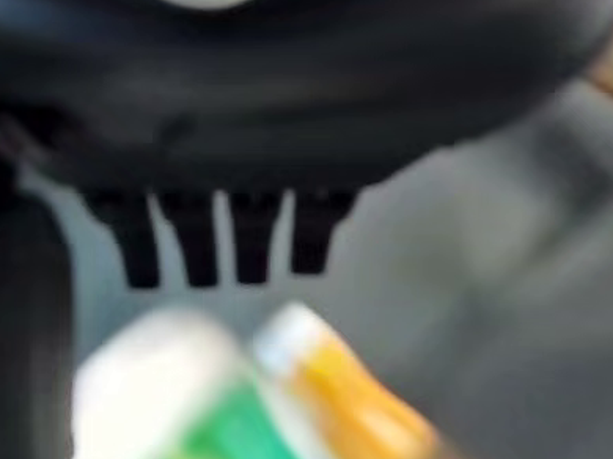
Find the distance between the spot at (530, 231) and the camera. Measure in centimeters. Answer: The spot at (530, 231) sits about 32.1 cm away.
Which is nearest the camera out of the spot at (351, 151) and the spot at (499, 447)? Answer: It looks like the spot at (351, 151) is nearer.
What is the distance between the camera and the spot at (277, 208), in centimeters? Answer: The camera is 10.8 cm from the spot at (277, 208).
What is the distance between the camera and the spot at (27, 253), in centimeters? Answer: Looks like 5.6 cm.
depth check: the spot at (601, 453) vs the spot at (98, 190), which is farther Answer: The farther one is the spot at (601, 453).
